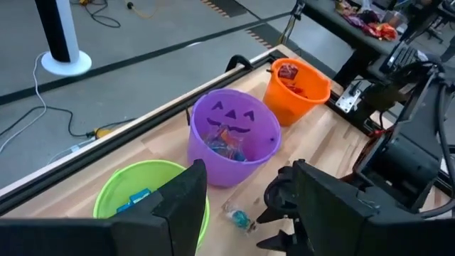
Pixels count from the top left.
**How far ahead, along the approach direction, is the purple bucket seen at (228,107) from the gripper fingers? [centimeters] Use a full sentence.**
Moving straight along its axis, the tool tip reaches the level of the purple bucket seen at (228,107) after 39.6 centimetres.

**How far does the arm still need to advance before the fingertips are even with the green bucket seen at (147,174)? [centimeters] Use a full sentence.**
Counting only the direction the gripper points, the green bucket seen at (147,174) is ahead of the jaw tips by 21.9 centimetres.

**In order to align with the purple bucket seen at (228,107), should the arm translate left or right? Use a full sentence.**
The purple bucket seen at (228,107) is positioned to the gripper's left.

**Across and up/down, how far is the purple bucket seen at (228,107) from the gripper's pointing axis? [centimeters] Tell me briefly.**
Shift 1.4 centimetres left and 6.9 centimetres down.

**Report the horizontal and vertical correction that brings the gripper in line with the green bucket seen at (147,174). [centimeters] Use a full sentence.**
Getting the TCP in line with the green bucket seen at (147,174) takes 14.0 centimetres left and 13.4 centimetres down.

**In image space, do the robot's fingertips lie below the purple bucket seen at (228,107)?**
Yes.

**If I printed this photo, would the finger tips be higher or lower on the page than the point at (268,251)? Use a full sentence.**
The finger tips are higher in the photo.

